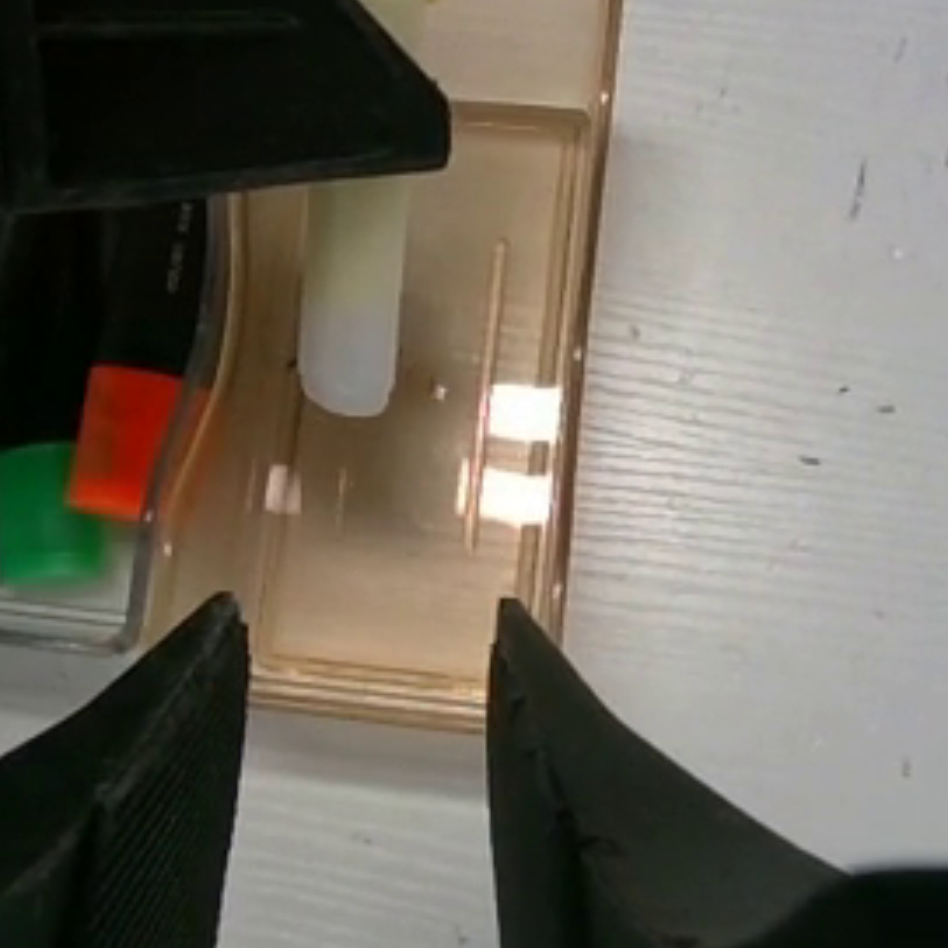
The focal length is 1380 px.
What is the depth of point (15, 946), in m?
0.07
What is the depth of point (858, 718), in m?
0.31
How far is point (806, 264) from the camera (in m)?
0.33
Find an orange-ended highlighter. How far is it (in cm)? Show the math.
Position in the image: (152, 246)
Opposite edges: (99, 353), (186, 364)
Apparent span = √((186 − 99)² + (364 − 353)²) = 88 px
True span ≈ 2.0 cm
Depth = focal length × true span / apparent span = 1380 × 2.0 / 88 = 31.4 cm
